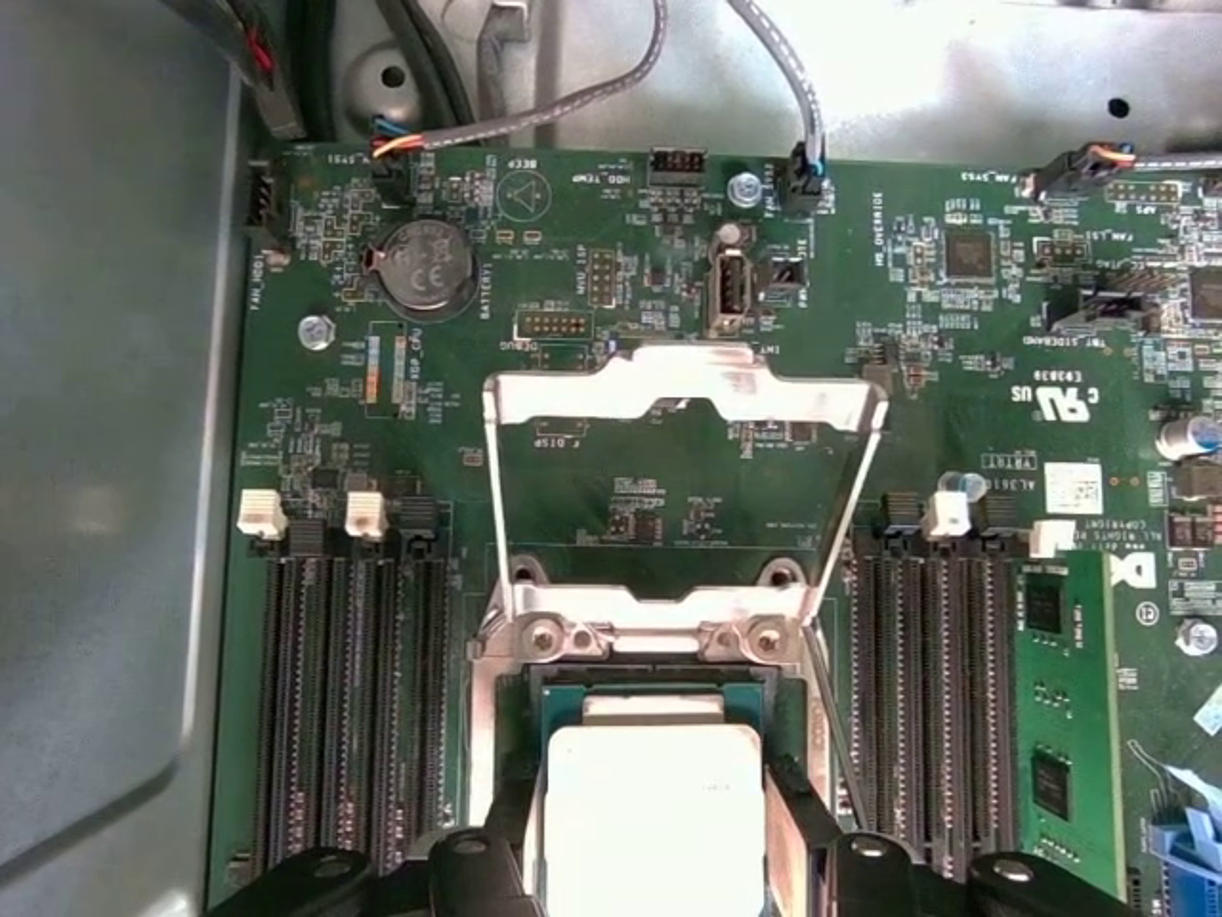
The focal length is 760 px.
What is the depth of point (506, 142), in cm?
18.1
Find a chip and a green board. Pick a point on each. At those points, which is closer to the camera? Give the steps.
Chip: pixel (1051, 772), depth ≈ 14.4 cm
Green board: pixel (936, 268), depth ≈ 17.2 cm
Comparison: 14.4 < 17.2
Answer: chip
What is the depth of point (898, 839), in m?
0.156
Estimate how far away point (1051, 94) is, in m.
0.193
